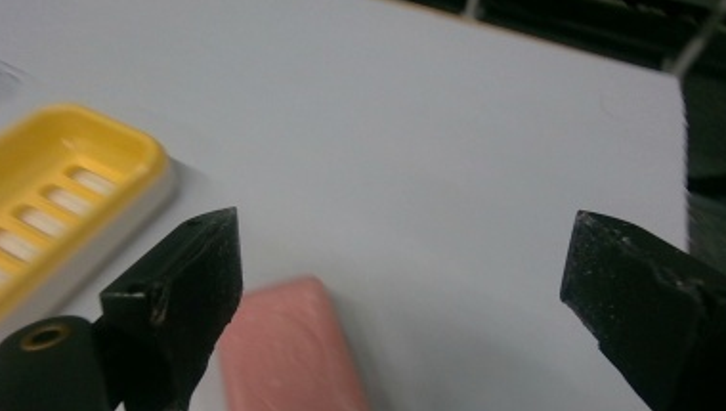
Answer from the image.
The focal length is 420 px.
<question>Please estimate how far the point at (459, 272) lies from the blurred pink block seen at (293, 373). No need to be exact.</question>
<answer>11 cm</answer>
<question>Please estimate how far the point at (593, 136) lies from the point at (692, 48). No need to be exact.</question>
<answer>152 cm</answer>
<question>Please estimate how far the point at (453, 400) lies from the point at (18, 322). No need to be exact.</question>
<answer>20 cm</answer>
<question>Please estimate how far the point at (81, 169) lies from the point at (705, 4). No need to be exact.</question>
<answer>175 cm</answer>
